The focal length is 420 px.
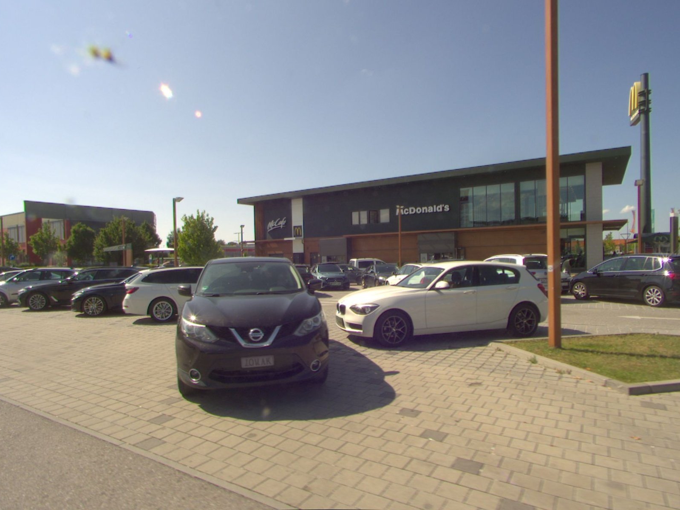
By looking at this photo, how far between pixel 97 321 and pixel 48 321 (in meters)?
1.44

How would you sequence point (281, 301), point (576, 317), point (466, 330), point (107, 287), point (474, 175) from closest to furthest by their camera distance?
point (281, 301) → point (466, 330) → point (576, 317) → point (107, 287) → point (474, 175)

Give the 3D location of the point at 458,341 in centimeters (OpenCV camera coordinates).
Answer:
(224, 156, 793)

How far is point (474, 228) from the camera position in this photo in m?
39.7

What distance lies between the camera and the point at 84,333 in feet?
30.5

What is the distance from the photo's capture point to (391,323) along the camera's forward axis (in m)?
7.42

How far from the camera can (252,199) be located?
51864mm

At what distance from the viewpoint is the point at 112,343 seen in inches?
322

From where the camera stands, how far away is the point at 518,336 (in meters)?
8.00

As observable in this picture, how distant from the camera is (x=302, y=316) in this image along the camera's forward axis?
4.71 meters

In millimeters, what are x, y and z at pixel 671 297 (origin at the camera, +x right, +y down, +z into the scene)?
(9437, 1172, 12168)

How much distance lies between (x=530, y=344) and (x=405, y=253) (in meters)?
36.2

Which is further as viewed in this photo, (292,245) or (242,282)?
(292,245)

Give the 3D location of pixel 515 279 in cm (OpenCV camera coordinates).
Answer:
(342, 46, 822)

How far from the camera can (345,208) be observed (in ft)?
154

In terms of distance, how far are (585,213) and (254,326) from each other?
123ft

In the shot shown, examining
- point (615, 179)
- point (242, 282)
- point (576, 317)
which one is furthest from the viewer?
point (615, 179)

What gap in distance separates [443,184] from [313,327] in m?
38.5

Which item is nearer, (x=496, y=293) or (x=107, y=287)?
(x=496, y=293)

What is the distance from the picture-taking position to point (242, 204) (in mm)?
53394

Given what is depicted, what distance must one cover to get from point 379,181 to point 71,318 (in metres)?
34.0

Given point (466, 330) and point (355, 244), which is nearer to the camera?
point (466, 330)

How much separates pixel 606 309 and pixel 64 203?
83324 mm
